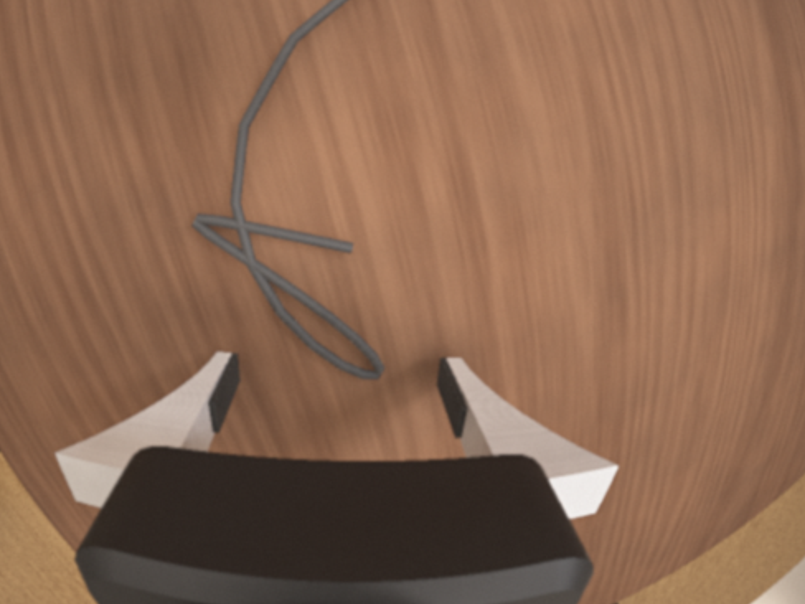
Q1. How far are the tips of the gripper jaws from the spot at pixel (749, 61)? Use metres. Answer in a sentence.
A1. The spot at pixel (749, 61) lies roughly 0.24 m from the fingertips.

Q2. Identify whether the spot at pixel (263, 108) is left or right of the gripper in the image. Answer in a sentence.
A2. From the hand's current position, the spot at pixel (263, 108) is to the left.

